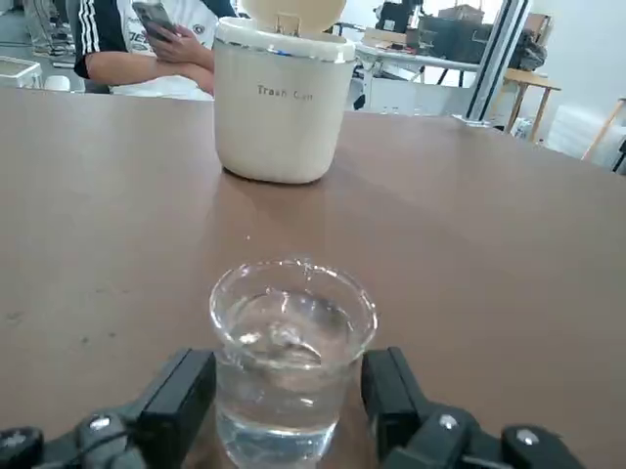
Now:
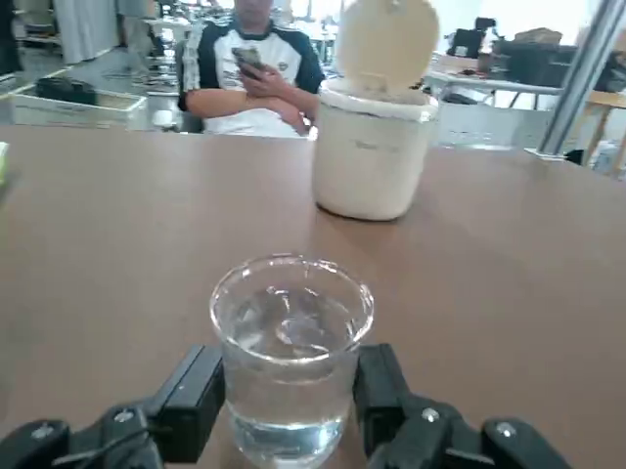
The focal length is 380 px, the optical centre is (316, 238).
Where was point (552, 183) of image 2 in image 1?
[478, 146]
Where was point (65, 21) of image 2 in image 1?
out of view
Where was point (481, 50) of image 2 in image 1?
[409, 26]
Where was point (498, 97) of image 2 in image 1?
[426, 74]
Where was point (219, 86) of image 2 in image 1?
[125, 50]
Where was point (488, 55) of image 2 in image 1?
[415, 30]
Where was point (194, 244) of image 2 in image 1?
[52, 217]
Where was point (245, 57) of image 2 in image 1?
[150, 14]
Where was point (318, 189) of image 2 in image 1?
[221, 147]
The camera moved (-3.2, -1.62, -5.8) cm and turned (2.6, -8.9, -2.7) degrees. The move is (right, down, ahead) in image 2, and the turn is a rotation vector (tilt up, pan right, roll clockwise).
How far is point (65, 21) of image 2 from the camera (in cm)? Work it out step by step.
Match in image 1: out of view, so can't triangulate
Depth by eye ≈ 480.8 cm
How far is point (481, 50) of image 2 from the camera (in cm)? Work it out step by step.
Match in image 1: (409, 26)
Lens distortion: small
Corrected for the turn = (409, 26) rotated by (-2.6, 8.9, 2.7) degrees = (481, 44)
Disparity in y = 44 - 50 = -6 px, too small to triangulate
Depth by eye ≈ 236.5 cm
